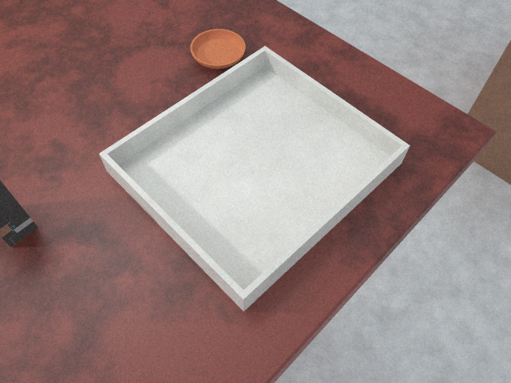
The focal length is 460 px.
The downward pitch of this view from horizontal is 57 degrees.
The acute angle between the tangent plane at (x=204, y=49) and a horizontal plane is 1 degree.
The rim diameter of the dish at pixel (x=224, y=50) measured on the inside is 5.2 centimetres.
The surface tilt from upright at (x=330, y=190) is 90 degrees.
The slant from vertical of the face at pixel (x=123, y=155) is 1 degree.
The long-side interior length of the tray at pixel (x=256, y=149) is 18.2 centimetres.
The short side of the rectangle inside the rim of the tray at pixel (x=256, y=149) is 16.2 centimetres.
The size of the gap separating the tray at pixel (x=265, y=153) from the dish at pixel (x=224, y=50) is 1.6 centimetres.
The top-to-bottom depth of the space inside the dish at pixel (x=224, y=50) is 0.8 centimetres.
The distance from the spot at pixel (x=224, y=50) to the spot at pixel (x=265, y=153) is 14.2 centimetres.
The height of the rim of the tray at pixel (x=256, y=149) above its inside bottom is 2.0 centimetres.
